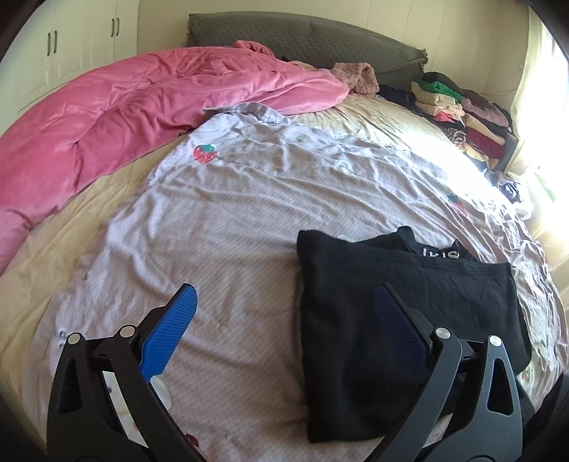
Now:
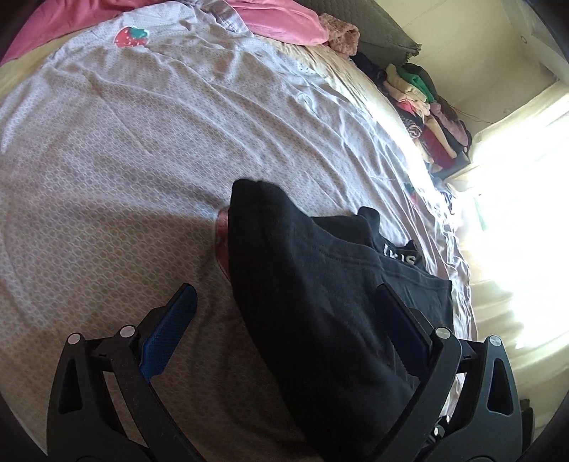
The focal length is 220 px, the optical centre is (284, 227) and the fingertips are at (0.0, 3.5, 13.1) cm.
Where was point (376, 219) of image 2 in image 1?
[409, 231]
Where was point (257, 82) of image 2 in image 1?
[305, 165]
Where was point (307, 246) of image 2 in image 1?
[342, 255]
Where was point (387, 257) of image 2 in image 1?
[426, 256]
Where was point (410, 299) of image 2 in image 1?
[456, 285]
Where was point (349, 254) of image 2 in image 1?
[383, 256]
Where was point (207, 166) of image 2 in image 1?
[290, 229]
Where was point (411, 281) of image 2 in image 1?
[455, 270]
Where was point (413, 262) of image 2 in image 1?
[456, 255]
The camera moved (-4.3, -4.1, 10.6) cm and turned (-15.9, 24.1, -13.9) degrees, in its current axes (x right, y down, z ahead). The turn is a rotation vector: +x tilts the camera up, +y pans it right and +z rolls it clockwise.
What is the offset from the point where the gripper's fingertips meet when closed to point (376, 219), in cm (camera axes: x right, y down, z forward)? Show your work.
In image 1: (409, 231)
Lens distortion: too large to triangulate
Depth by eye ≈ 21.4 cm
Right of the camera ≈ 9.6 cm
Down from the camera ≈ -0.8 cm
From the fingertips = (right, down, depth) - fingertips = (9.6, -0.8, 21.4) - (0.0, 3.5, 13.1) = (9.6, -4.3, 8.3) cm
Is that point where the fingertips would close? no
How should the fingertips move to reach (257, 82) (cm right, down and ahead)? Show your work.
In image 1: (305, 165)
Lens distortion: too large to triangulate
Depth by eye ≈ 22.3 cm
Right of the camera ≈ -3.3 cm
Down from the camera ≈ -17.5 cm
From the fingertips = (right, down, depth) - fingertips = (-3.3, -17.5, 22.3) - (0.0, 3.5, 13.1) = (-3.3, -21.0, 9.2) cm
Is that point where the fingertips would close? no
